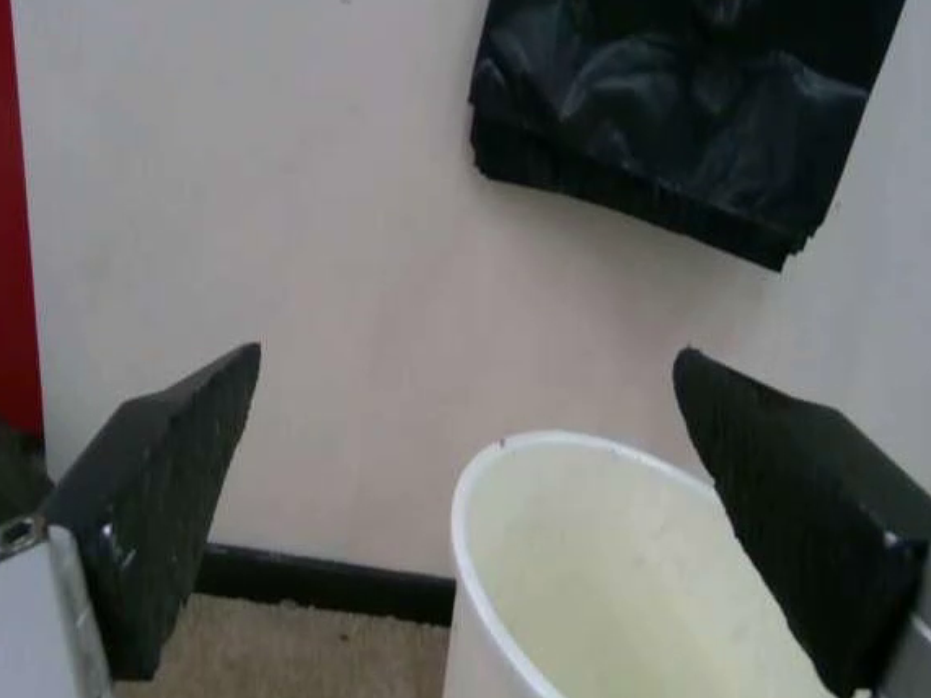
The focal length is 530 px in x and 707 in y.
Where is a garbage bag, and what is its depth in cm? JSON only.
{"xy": [692, 100], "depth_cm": 44.3}
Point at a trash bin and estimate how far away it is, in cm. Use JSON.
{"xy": [612, 596], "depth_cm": 48.0}
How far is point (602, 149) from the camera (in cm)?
46.0
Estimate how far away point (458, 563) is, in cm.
31.0
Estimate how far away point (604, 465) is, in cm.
46.2
